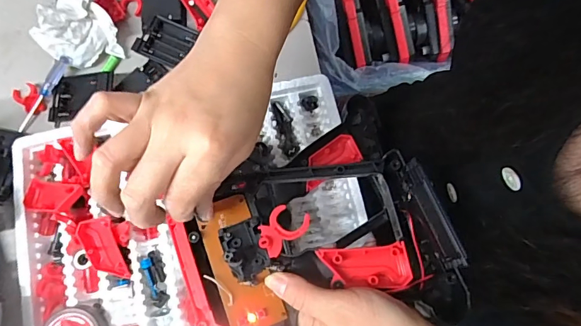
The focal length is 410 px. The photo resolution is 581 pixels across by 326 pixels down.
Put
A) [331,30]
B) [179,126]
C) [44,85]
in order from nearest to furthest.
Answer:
1. [179,126]
2. [44,85]
3. [331,30]

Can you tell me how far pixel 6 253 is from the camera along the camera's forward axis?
445 millimetres

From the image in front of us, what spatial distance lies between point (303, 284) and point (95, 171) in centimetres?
15.2

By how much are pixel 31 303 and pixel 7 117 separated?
219 mm

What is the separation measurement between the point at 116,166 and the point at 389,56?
0.609m

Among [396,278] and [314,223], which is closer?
[396,278]

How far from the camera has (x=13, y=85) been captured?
49.3 centimetres

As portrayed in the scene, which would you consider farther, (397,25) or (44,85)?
(397,25)

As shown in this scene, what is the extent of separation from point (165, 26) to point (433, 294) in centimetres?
41.1

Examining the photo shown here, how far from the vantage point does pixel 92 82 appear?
1.530ft

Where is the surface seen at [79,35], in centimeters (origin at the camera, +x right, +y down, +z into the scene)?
(-24.2, -14.7, 47.1)

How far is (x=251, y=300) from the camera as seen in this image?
0.300 metres

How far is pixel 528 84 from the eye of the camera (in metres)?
0.234

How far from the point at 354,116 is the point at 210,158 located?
10.07 inches

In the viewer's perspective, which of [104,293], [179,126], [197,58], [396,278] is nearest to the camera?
[179,126]

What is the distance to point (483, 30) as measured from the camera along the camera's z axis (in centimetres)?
26.2

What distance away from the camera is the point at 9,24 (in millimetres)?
509

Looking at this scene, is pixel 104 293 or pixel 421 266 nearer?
pixel 421 266

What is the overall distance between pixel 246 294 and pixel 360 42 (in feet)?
1.799

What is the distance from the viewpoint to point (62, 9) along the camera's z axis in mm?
457

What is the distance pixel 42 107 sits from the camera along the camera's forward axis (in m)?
0.479

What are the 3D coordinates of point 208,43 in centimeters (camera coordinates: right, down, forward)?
(-5.3, -7.7, 26.4)

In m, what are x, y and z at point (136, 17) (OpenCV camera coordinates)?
(-0.190, -0.179, 0.507)
